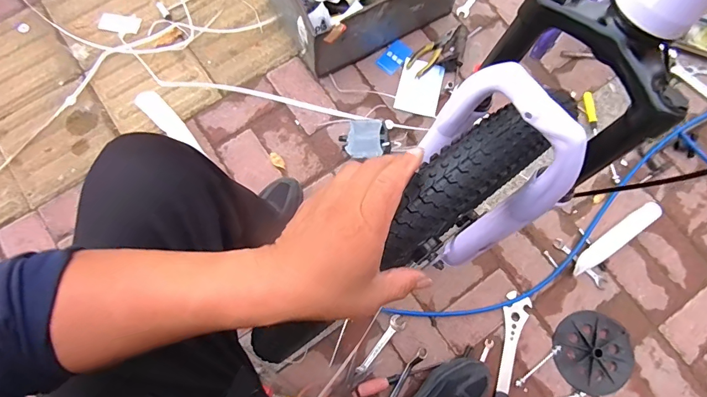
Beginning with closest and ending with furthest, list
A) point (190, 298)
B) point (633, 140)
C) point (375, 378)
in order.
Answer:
1. point (190, 298)
2. point (633, 140)
3. point (375, 378)

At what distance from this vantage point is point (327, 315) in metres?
0.303

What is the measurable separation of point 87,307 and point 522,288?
0.844m

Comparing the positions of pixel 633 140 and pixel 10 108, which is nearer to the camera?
pixel 633 140

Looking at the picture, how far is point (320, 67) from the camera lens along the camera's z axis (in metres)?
0.955

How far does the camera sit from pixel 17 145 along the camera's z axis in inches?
37.81

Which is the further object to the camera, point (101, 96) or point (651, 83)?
point (101, 96)

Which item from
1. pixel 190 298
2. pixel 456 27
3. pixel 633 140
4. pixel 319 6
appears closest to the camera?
pixel 190 298

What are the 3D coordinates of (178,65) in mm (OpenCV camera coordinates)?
(-430, -328, 1003)

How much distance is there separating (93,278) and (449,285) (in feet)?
2.418

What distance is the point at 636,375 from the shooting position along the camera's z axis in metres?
0.862

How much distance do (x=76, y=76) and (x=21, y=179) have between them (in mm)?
278

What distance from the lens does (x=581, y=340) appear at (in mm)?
875

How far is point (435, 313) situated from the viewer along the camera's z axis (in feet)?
2.917

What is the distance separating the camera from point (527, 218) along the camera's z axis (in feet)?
1.447

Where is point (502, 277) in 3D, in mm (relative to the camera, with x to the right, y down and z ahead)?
(334, 178, 912)

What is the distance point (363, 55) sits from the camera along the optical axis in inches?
39.98

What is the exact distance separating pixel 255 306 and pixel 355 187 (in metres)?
0.116

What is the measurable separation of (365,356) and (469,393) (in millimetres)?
215

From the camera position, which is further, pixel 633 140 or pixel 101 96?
pixel 101 96

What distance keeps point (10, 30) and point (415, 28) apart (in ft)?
3.357

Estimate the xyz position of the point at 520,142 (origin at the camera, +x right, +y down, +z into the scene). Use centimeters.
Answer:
(16.0, -5.4, 39.1)

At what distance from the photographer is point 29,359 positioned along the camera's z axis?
0.280 metres
